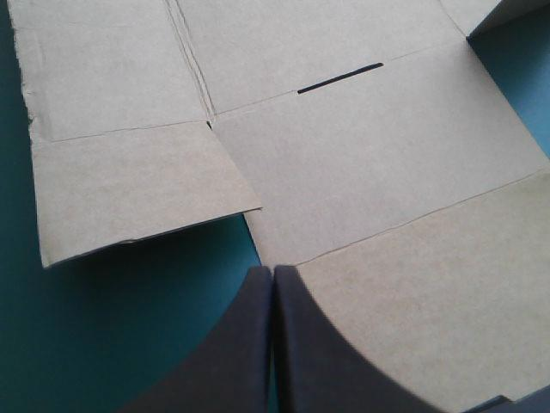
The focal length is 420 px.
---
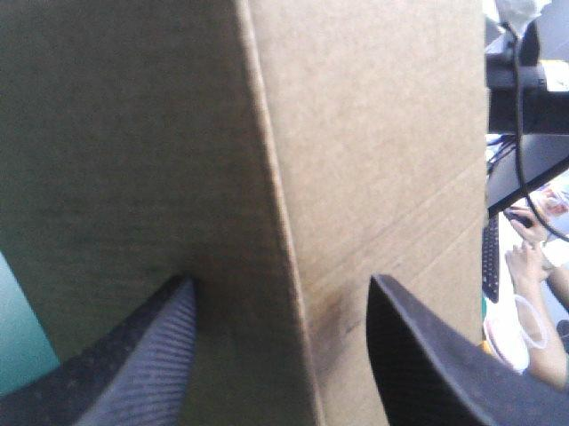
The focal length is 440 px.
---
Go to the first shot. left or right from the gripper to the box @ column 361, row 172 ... right
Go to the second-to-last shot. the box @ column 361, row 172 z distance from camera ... 236 mm
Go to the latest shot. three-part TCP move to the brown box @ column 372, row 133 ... right: 25 mm; up: 43 mm; forward: 24 mm
